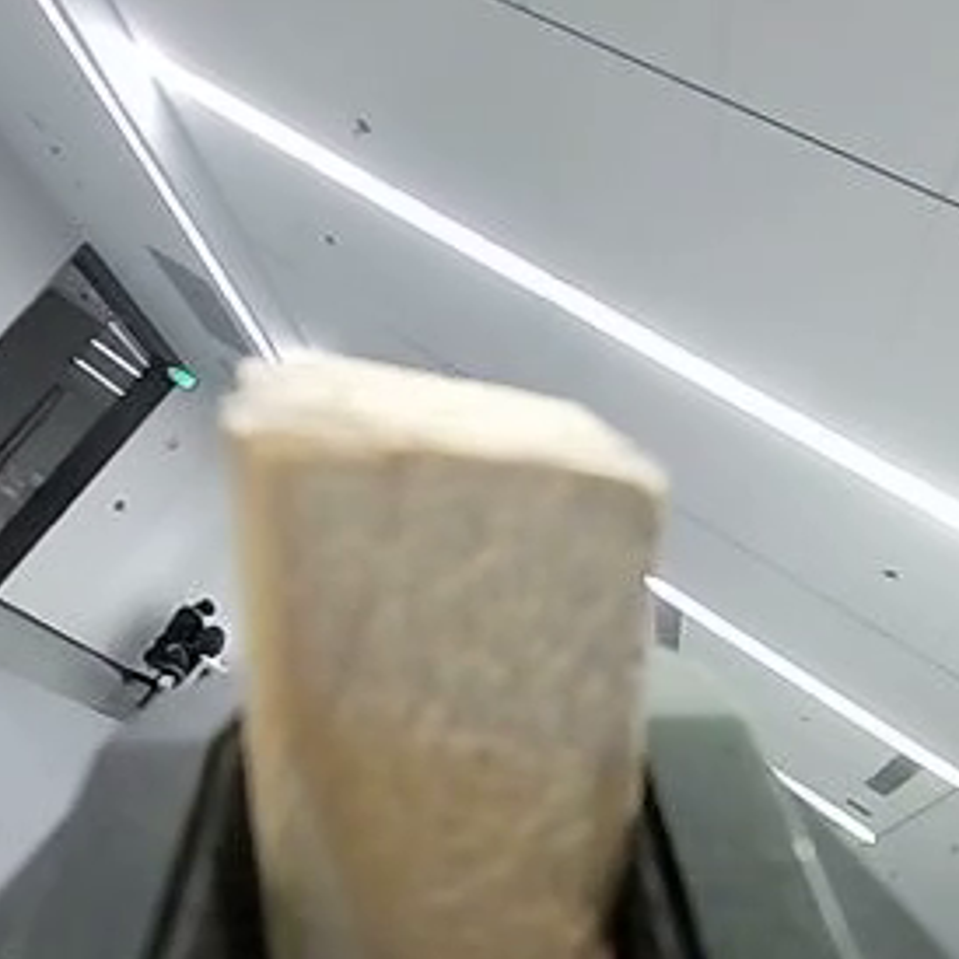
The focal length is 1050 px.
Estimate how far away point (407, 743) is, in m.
0.066
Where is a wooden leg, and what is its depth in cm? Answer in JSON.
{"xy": [442, 537], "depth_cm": 6.2}
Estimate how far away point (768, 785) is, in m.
0.068
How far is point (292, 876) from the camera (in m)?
0.069
